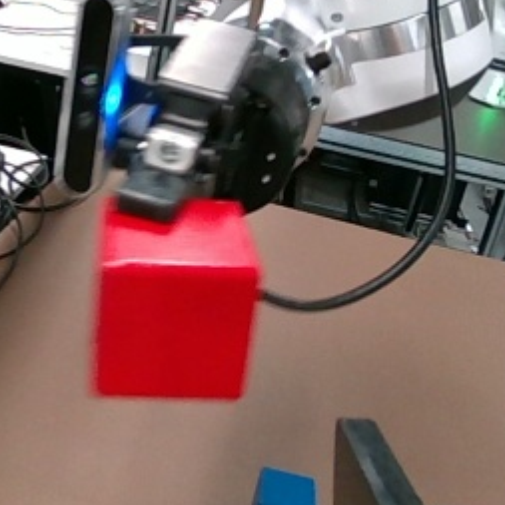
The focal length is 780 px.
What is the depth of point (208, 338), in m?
0.350
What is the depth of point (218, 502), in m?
0.730
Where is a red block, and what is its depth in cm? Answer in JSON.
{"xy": [176, 282], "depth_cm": 34.0}
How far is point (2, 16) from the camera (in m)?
2.739
